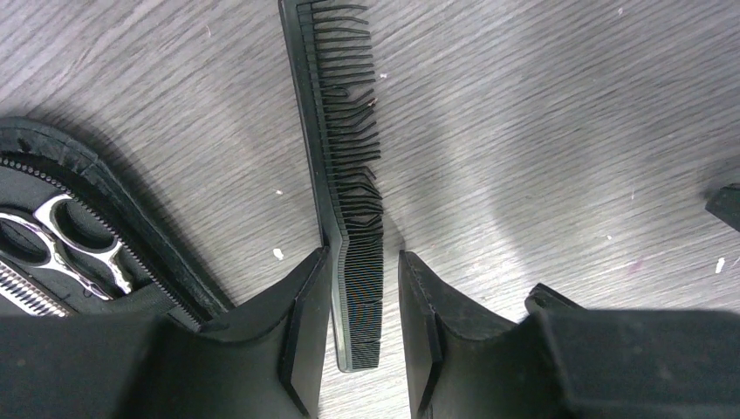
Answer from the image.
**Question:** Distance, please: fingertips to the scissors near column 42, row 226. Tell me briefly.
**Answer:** Approximately 11.6 centimetres.

